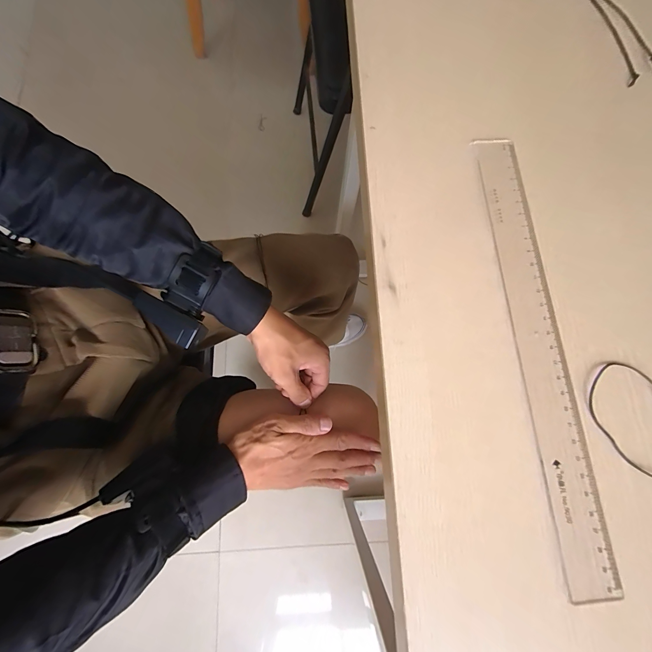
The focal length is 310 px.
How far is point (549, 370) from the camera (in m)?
0.203
